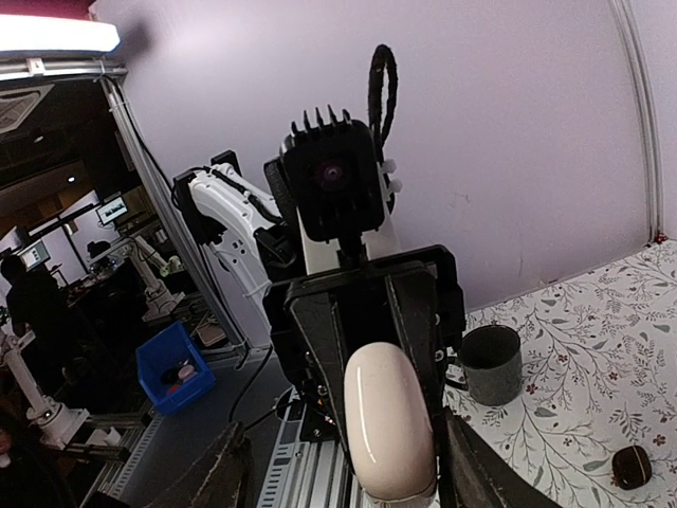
Of point [570, 275] and point [632, 113], which one is farther from the camera? -> Point [570, 275]
How much distance separates the camera from point [60, 183]? -> Roughly 329.4 cm
Point [57, 66] is how far from point [632, 113]? -> Roughly 107.5 cm
whats closer to the camera point [57, 66] or point [398, 329] -> Point [398, 329]
